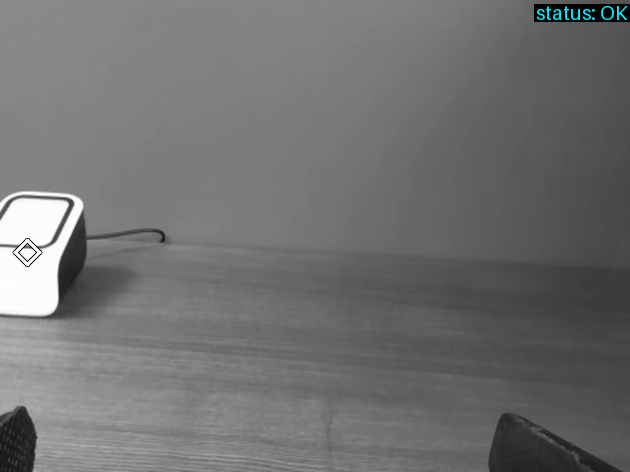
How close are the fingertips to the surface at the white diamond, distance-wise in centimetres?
42.0

